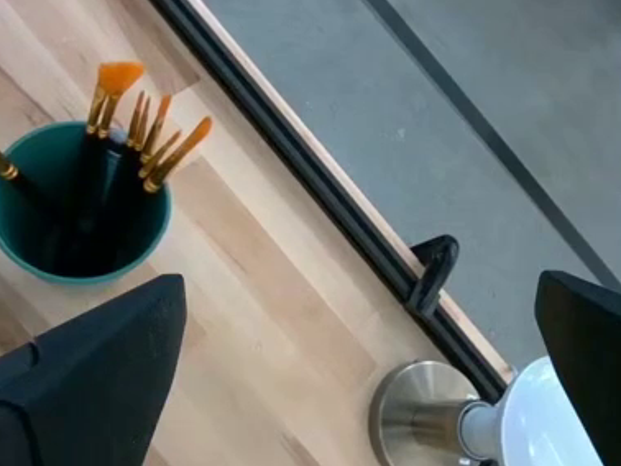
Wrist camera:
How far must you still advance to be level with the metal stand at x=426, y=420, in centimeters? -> 22.9 centimeters
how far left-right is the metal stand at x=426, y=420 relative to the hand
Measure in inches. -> right: 2.6 inches
